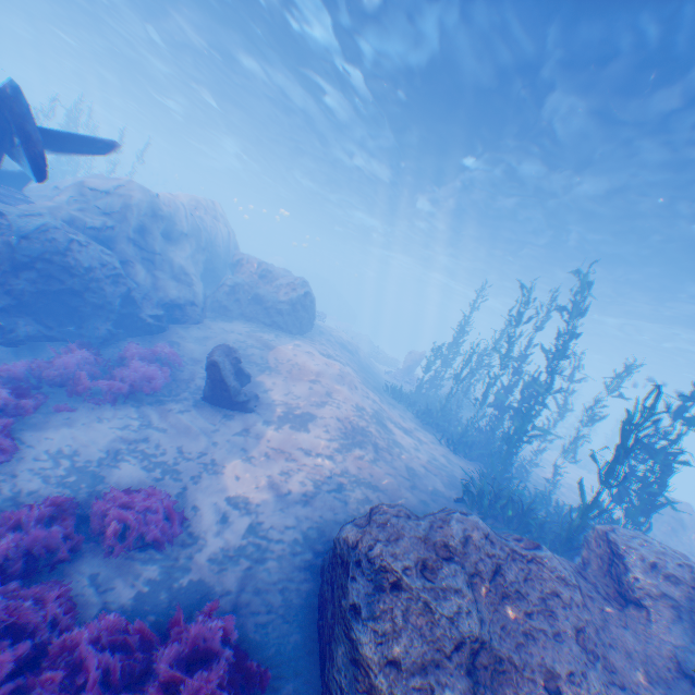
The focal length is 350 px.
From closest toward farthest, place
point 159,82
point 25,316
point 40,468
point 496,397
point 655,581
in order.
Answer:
point 655,581
point 40,468
point 25,316
point 496,397
point 159,82

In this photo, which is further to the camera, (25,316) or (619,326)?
(619,326)

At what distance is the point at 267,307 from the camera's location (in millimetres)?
16782

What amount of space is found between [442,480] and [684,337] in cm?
2921

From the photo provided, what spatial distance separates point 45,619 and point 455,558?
543 centimetres

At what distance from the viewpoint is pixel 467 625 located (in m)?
4.37

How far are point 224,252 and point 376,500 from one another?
1683 cm

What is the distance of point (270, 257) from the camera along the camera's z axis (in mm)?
57660

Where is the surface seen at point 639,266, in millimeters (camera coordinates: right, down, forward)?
(16727, -4635, 19940)

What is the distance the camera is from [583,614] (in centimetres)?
515

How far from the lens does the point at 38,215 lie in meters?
9.91

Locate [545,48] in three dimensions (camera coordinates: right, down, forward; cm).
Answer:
(593, -896, 1046)

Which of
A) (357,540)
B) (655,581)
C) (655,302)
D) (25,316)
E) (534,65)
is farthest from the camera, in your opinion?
(655,302)

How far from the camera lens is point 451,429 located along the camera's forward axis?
1579cm

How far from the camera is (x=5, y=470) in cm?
636

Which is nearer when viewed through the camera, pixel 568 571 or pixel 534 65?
pixel 568 571

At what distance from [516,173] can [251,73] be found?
15.6 metres

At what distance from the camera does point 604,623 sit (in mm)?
5288

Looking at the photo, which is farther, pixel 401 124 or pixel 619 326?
pixel 619 326

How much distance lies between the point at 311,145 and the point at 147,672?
2798 centimetres

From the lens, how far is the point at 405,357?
2741 cm

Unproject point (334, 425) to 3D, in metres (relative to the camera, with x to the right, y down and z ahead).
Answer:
(-0.38, 2.36, 10.55)

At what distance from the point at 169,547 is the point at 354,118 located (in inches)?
822
